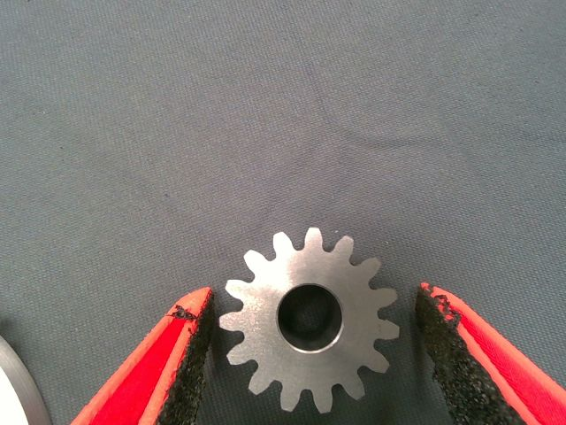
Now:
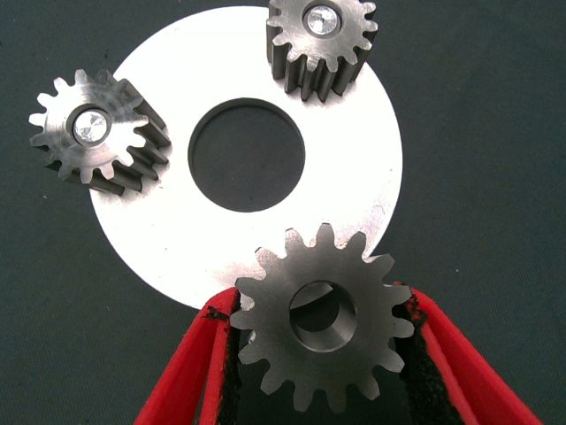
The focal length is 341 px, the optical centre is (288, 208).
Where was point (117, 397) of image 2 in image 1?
out of view
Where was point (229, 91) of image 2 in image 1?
out of view
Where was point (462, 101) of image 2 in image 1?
out of view
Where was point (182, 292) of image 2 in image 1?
out of view
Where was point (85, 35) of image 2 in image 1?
out of view
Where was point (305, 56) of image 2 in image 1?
out of view
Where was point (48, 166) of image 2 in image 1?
out of view
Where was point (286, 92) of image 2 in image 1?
out of view
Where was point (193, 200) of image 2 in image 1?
out of view
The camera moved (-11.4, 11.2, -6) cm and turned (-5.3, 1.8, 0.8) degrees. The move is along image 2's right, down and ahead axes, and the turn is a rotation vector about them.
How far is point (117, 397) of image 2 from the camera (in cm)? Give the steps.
In image 1: out of view, so can't triangulate
Estimated depth ≈ 14.5 cm
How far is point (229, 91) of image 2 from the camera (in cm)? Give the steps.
In image 1: out of view, so can't triangulate
Estimated depth ≈ 15.3 cm
